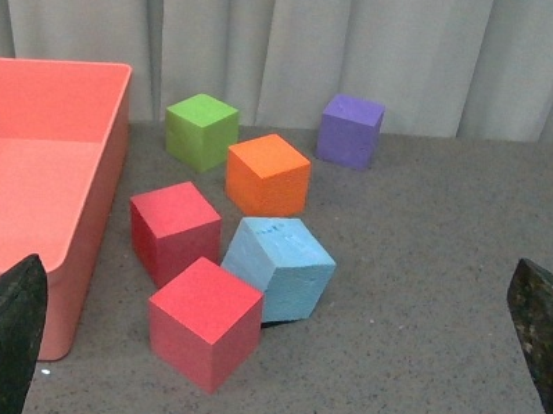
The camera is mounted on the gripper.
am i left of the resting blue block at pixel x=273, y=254 yes
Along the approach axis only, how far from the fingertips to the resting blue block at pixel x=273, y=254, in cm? 25.4 cm
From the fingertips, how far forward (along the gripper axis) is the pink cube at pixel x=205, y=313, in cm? 20.4 cm
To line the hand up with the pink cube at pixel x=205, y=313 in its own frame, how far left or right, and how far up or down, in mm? left: 20 mm, down: 202 mm
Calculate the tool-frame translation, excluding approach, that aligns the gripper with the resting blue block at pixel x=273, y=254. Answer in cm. right: 3.0 cm, down: 19.0 cm
